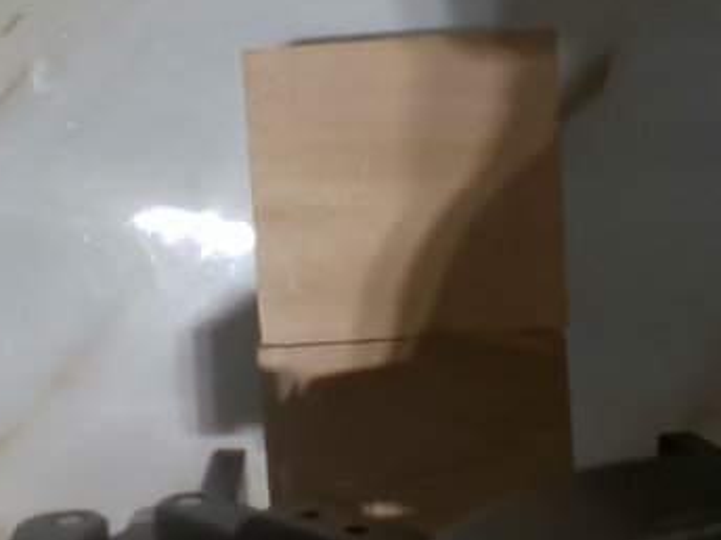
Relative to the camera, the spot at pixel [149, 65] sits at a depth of 235 mm.
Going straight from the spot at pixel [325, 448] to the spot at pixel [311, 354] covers 19 mm.
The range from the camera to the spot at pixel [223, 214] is 240 mm.
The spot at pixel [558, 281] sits 187 mm from the camera.
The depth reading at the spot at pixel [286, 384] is 187 mm.
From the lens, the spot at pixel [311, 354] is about 187 mm away.
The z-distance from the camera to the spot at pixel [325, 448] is 189 mm.
